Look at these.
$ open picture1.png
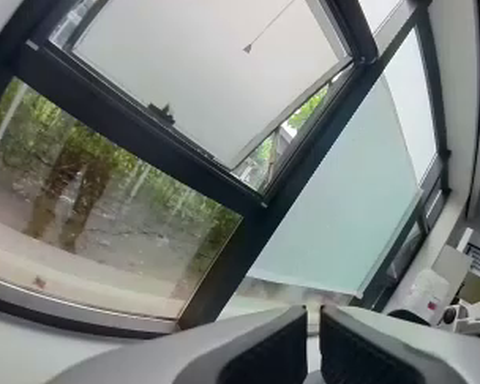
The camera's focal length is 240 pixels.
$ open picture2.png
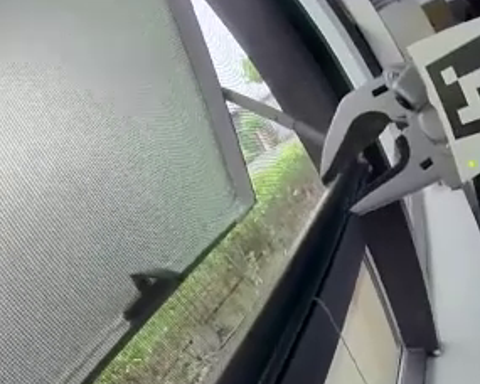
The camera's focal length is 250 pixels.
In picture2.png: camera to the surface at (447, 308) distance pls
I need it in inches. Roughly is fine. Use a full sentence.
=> As far as I can tell, the surface at (447, 308) is 30 in from the camera.
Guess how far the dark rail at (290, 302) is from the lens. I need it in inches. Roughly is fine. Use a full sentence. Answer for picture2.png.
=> The camera is separated from the dark rail at (290, 302) by 8 in.
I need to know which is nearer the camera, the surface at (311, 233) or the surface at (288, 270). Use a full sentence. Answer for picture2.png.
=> Of the surface at (311, 233) and the surface at (288, 270), the camera is closer to the surface at (288, 270).
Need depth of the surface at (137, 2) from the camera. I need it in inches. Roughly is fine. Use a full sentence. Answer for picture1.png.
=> Along the camera's viewing axis, the surface at (137, 2) is 26 in out.
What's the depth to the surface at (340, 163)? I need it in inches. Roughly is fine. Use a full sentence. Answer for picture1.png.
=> The camera sees the surface at (340, 163) at a depth of 47 in.
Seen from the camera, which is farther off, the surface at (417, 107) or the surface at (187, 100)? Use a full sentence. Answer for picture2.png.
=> Comparing how far the surface at (417, 107) and the surface at (187, 100) are from the camera, the farther is the surface at (187, 100).
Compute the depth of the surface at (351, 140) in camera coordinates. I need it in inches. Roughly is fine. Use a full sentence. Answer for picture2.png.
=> Measured from the camera, the surface at (351, 140) is 10 in away.
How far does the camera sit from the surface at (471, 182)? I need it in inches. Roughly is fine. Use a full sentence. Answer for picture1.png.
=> Along the camera's viewing axis, the surface at (471, 182) is 79 in out.
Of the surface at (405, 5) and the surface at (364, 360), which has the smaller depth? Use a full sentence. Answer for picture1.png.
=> In the comparison between the surface at (405, 5) and the surface at (364, 360), the closer to the camera is the surface at (364, 360).
